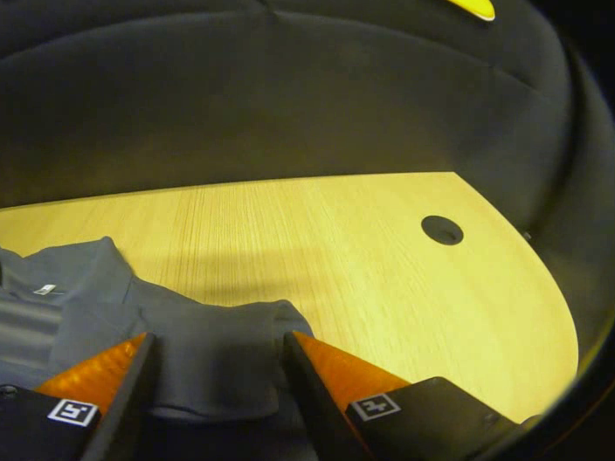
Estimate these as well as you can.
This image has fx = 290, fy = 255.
> Check the photo: how much farther is point column 326, row 180 than point column 302, row 37 (meters)?
It's 0.172m deeper.
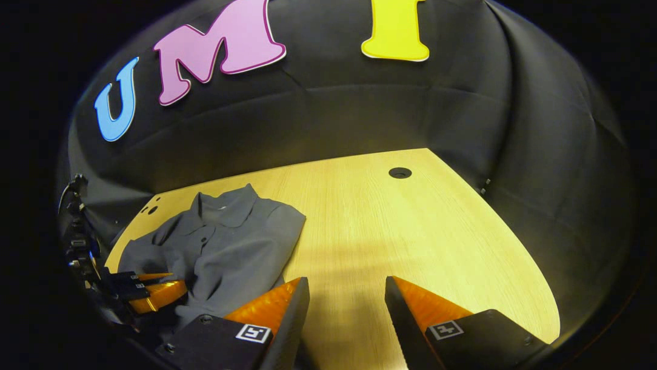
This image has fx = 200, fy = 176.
> Check the photo: how much farther is point column 475, row 168 than point column 329, row 91 (meters)?
It's 0.081m deeper.
